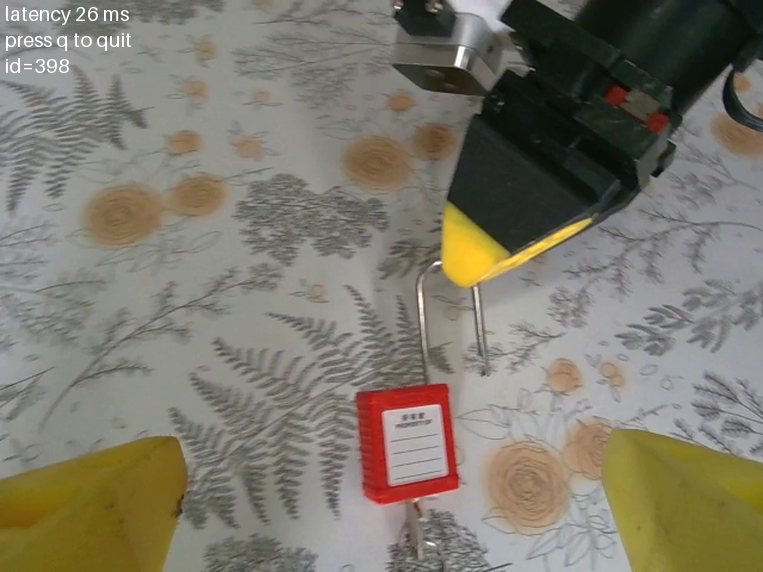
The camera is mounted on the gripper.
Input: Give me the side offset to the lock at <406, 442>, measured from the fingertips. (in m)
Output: right 0.006
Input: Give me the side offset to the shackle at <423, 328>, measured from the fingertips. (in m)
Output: right 0.018
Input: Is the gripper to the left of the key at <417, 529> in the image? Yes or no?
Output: Yes
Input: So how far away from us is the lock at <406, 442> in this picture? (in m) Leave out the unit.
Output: 0.193
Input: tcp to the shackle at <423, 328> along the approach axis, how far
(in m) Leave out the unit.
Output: 0.140
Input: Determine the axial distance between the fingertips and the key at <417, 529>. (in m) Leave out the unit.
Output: 0.069
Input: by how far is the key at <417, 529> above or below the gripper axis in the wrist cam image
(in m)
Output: down 0.115
